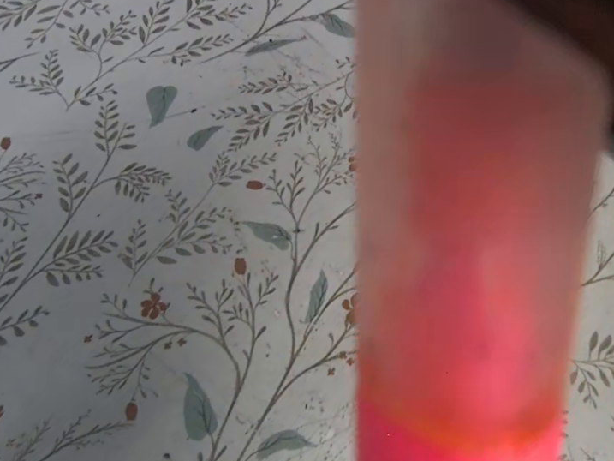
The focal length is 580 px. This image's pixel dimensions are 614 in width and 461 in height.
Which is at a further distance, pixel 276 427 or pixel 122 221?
pixel 122 221

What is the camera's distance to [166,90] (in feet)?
1.31

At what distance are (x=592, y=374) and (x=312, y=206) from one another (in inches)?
7.10

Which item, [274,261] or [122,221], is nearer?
[274,261]

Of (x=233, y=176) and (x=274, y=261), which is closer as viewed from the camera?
(x=274, y=261)

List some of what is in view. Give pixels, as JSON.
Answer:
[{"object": "pale cap", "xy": [467, 211]}]

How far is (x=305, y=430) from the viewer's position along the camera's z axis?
0.29 meters

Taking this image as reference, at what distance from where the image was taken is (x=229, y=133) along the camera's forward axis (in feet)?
1.25

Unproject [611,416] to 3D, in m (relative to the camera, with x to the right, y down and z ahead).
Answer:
(0.156, 0.090, 0.270)

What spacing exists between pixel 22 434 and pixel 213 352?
9.0 cm

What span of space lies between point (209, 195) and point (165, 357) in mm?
92

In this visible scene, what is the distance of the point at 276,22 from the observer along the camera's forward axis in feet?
1.39

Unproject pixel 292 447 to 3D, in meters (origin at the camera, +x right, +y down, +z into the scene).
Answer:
(-0.004, 0.098, 0.287)

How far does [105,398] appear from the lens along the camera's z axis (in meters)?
0.31

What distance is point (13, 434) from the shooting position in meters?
0.31

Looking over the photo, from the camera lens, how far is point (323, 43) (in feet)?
1.34

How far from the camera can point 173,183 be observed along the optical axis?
0.37 meters

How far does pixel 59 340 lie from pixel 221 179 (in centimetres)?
11.5
